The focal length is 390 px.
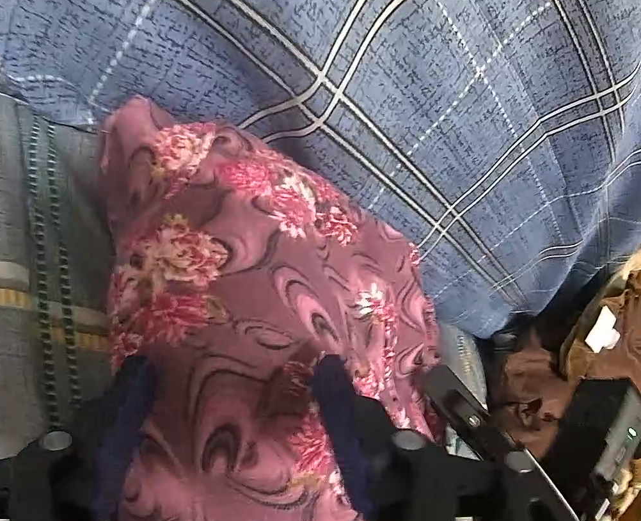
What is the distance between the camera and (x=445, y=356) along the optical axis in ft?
1.308

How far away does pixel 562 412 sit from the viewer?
16.46 inches

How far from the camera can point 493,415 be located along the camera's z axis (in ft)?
1.492

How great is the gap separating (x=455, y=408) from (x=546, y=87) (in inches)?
8.09

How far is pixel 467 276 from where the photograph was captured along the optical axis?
1.149ft

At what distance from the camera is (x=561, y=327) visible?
1.614 feet

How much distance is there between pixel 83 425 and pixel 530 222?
1.119ft

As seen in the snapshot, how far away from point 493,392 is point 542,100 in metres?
0.390

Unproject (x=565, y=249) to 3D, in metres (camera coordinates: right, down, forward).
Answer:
(0.262, -0.012, 0.358)

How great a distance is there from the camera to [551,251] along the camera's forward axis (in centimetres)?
35.3

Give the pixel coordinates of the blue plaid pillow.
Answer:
(316, 3)

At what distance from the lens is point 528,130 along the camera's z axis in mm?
226

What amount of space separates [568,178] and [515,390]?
296mm

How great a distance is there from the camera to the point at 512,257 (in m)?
0.344

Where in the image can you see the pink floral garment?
(252, 329)

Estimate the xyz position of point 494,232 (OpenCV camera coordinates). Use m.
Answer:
(0.146, -0.023, 0.304)
